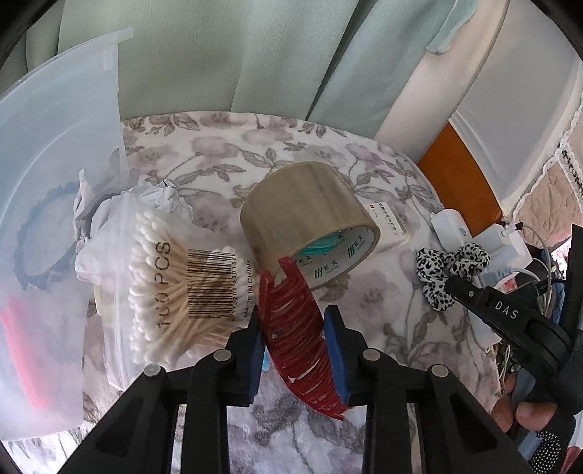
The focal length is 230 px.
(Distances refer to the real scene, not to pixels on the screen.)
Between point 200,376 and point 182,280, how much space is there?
49 millimetres

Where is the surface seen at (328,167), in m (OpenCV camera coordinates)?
(0.025, -0.047, 0.148)

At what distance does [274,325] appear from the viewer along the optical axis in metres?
0.10

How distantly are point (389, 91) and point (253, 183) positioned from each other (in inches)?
10.08

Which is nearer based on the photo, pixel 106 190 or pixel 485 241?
pixel 106 190

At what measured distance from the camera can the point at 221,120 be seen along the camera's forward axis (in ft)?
0.92

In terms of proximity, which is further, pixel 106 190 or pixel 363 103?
pixel 363 103

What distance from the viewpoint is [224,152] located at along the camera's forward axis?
254 millimetres

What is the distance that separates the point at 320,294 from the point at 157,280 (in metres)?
0.12

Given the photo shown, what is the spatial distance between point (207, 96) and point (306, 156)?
0.534 ft

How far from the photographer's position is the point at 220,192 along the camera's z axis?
0.22 m

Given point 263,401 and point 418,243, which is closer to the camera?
point 263,401

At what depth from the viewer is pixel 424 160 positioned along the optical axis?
0.34 metres

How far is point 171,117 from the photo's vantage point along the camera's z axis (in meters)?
0.27

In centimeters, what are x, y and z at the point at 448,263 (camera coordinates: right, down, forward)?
(16.4, 2.5, 20.0)

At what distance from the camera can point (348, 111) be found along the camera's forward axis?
1.012ft

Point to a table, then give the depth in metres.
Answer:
(374, 306), 0.184 metres

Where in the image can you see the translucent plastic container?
[56, 151]

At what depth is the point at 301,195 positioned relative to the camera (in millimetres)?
127
